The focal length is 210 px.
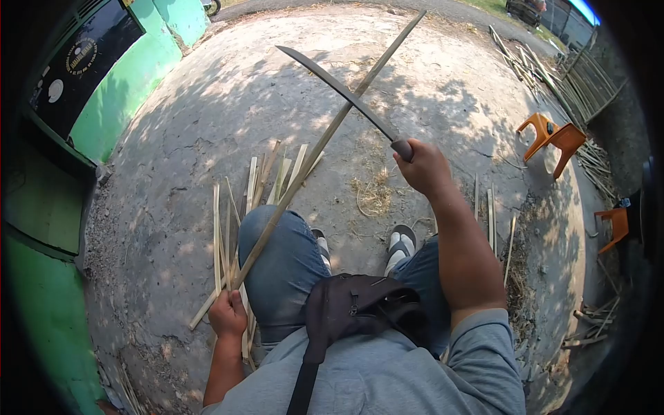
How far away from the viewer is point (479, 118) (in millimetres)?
940

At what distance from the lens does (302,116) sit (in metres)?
0.98

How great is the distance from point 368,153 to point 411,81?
648mm

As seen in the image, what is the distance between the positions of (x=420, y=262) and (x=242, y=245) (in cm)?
37.1

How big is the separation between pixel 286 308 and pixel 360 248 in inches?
17.74

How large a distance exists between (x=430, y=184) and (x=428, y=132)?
0.75 metres

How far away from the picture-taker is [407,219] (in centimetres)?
81.1

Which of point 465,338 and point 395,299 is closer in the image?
point 465,338

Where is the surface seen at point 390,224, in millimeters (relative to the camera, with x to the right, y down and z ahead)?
(221, 49, 808)

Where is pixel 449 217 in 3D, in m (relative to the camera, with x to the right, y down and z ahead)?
(0.193, 0.010, 0.316)

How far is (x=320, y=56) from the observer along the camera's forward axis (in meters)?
1.17

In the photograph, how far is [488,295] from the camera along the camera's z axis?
0.836ft

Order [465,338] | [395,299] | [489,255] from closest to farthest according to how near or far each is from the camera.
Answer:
[465,338] → [489,255] → [395,299]

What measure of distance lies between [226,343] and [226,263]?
43.8 cm

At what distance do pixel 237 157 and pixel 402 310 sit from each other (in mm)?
935

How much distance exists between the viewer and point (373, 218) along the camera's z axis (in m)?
0.81

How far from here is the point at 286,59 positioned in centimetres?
120.0

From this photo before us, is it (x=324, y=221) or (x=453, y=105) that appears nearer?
(x=324, y=221)

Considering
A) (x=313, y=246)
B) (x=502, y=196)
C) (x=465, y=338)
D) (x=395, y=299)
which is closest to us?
(x=465, y=338)

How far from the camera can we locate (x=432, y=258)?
15.67 inches

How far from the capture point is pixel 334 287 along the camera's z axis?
36.5 cm

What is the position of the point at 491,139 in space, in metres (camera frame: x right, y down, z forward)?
(0.877, -0.400, 0.893)
